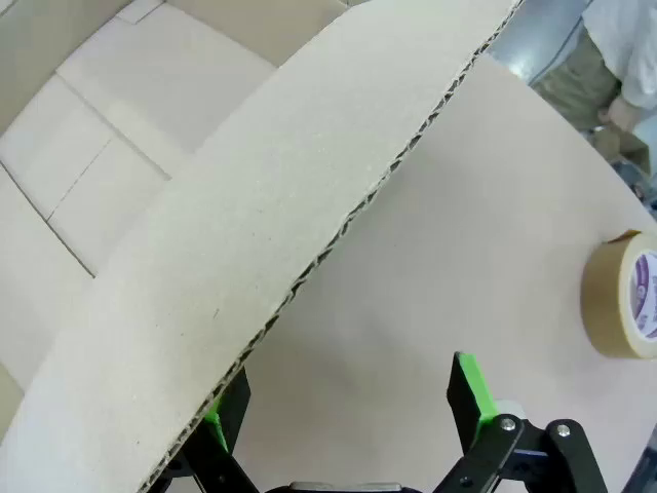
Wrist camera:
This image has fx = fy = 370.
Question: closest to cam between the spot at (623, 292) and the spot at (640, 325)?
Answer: the spot at (623, 292)

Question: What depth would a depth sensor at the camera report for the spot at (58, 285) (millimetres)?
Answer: 230 millimeters

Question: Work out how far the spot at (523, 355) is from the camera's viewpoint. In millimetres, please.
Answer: 259 millimeters

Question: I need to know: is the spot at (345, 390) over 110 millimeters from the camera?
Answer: yes

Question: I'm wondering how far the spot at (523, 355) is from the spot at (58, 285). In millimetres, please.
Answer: 365 millimeters

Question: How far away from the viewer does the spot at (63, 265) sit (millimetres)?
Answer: 232 millimeters

